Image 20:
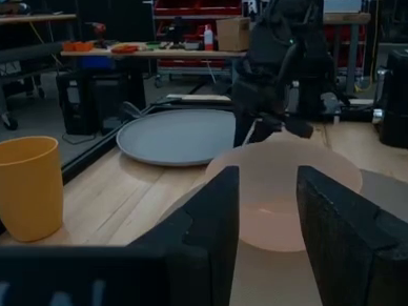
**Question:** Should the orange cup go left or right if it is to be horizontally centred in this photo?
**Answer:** Right

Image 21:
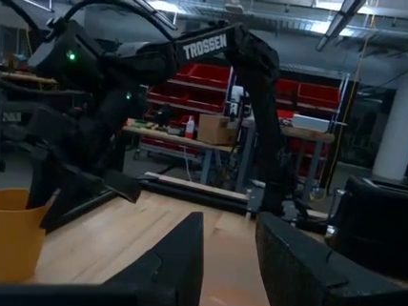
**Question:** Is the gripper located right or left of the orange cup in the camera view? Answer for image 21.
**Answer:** Right

